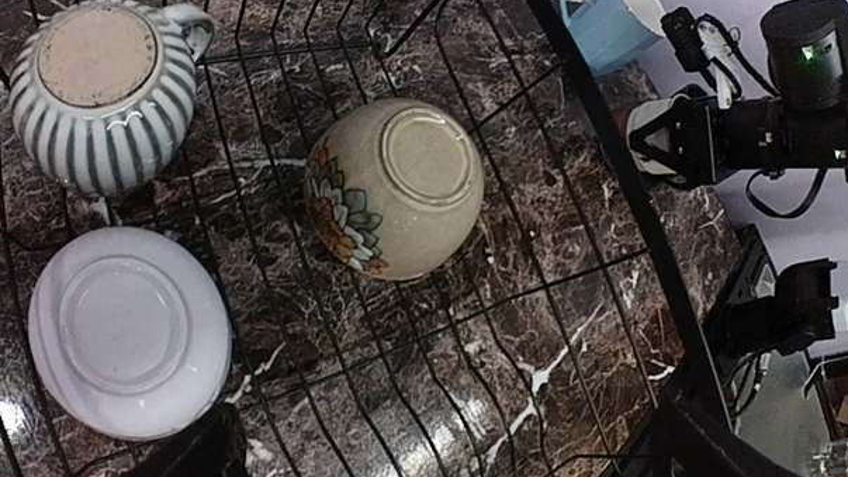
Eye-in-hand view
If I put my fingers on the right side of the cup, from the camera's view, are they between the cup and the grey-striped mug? no
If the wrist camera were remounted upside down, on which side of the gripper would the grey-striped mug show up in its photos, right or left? right
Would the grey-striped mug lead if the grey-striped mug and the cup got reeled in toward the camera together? yes
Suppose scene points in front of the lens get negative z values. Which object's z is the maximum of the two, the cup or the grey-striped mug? the grey-striped mug
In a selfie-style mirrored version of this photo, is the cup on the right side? no
